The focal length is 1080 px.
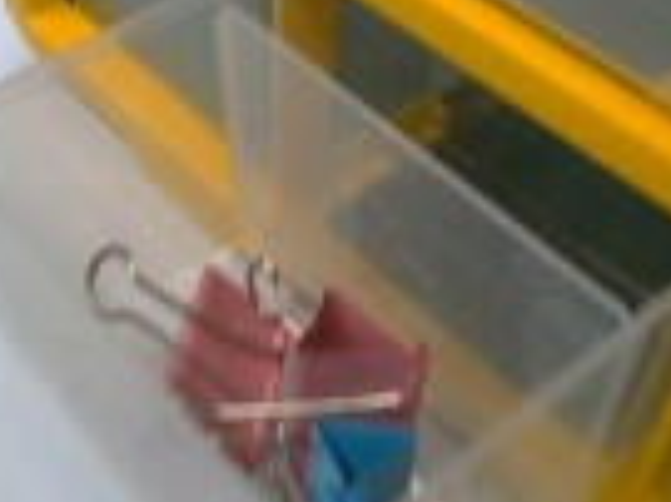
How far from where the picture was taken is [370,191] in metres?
0.221

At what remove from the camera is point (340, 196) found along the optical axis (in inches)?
9.13

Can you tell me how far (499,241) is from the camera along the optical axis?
0.636ft

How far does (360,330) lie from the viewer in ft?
0.793

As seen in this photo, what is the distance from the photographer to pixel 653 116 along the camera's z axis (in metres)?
0.182

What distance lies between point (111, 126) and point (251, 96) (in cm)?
3.1

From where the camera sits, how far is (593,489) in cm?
22.0

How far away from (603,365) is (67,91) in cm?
12.0

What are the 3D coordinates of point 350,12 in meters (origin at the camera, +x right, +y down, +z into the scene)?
(0.003, -0.051, 0.237)

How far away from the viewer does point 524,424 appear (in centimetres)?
15.9

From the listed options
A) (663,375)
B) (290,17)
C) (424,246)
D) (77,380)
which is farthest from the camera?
(290,17)

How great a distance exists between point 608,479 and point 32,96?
0.460 ft

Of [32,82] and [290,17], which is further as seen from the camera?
[290,17]

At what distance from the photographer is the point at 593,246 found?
20.7cm

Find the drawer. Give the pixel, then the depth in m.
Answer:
(72, 156), 0.228 m

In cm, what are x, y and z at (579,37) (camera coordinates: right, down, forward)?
(4.1, -3.6, 18.8)

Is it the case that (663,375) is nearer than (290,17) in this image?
Yes

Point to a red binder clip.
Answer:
(285, 360)

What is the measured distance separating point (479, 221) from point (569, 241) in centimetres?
2.6
